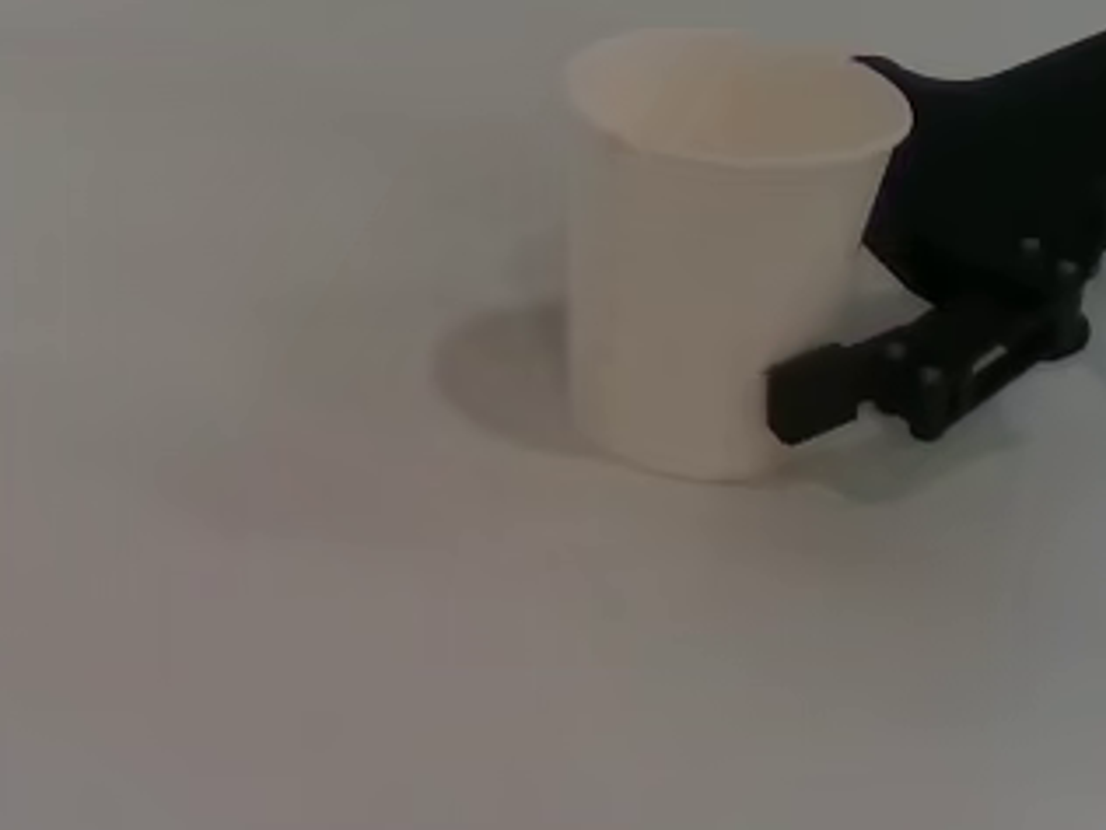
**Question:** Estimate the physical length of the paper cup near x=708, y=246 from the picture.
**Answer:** roughly 9.5 centimeters

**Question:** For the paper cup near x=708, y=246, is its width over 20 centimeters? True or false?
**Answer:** false

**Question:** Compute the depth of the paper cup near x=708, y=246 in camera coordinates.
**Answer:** roughly 42.0 centimeters

